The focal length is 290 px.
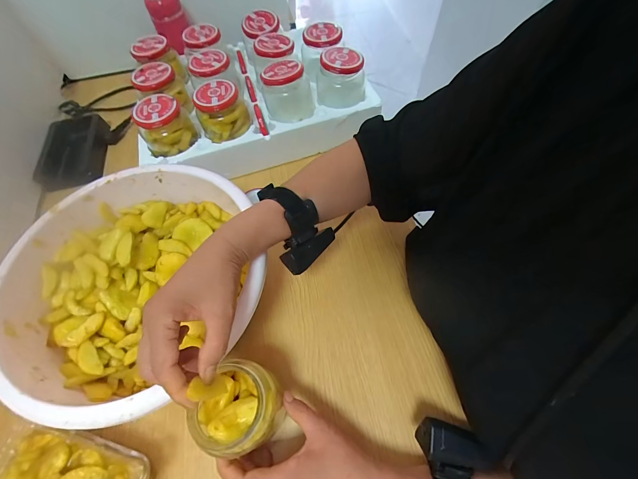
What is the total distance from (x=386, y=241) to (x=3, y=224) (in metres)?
0.70

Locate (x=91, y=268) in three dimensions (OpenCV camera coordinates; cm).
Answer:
(-29.9, 3.8, 38.2)

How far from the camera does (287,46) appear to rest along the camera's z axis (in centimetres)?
51.4

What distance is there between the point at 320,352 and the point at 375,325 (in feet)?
0.28

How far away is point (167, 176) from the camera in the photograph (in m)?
0.40

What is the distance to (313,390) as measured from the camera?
36.2 cm

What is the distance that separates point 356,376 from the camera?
0.37 metres

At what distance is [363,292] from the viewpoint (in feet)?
1.40

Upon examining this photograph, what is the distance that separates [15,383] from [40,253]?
16.0 cm

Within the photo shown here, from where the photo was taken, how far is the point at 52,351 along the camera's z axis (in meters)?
0.34

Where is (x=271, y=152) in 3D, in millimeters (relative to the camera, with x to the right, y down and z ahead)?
(-83, -154, 514)

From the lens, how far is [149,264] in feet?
1.30

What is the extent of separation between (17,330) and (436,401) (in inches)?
19.18

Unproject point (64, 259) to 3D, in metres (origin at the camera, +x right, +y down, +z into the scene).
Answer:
(-0.330, 0.026, 0.377)

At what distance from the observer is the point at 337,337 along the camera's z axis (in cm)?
39.3

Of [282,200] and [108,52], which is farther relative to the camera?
[108,52]

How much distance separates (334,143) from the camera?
0.55 meters

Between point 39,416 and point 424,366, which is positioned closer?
point 39,416

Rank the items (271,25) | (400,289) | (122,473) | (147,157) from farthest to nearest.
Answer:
(271,25) → (147,157) → (400,289) → (122,473)

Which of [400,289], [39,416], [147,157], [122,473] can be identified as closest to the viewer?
[39,416]

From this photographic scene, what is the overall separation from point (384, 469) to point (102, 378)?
0.32 metres

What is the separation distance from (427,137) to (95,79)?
2.684 feet
